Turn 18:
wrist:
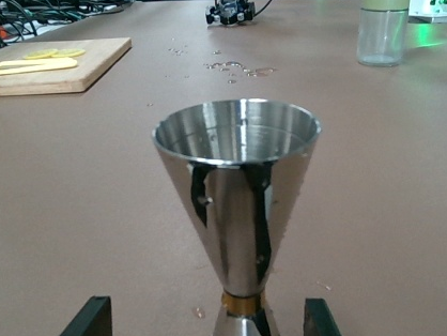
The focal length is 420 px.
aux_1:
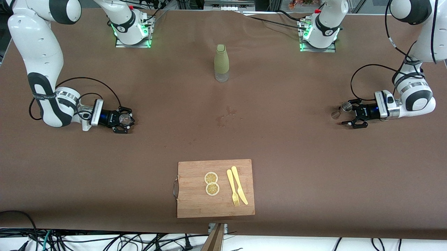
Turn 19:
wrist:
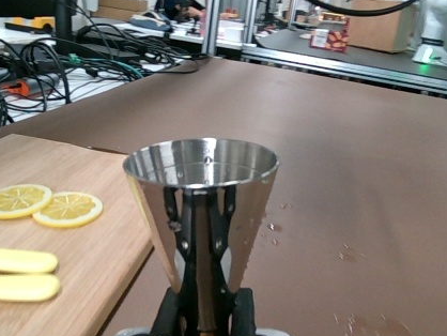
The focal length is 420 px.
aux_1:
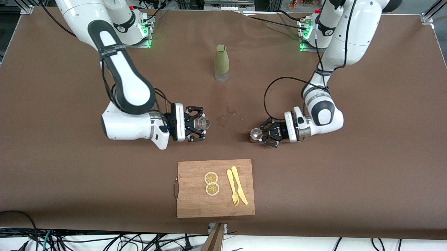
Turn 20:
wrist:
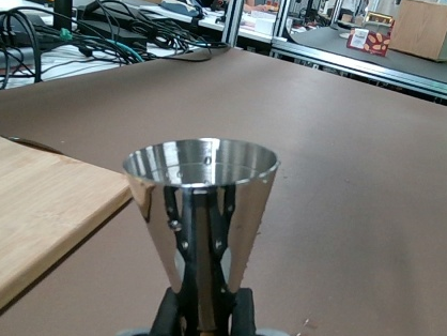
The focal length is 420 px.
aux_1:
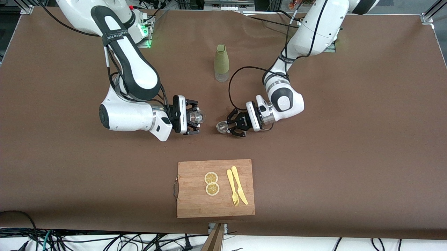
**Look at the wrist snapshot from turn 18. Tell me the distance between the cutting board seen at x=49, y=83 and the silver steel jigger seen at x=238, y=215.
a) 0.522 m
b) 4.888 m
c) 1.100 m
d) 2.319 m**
a

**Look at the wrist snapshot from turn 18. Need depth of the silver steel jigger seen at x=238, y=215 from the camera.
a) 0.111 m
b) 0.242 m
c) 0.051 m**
a

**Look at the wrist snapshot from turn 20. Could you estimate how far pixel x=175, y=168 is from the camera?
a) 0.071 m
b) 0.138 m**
b

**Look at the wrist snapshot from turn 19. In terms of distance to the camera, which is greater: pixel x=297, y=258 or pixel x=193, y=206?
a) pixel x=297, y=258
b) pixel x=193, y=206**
a

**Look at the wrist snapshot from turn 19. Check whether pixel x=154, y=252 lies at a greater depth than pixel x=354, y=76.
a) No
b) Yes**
a

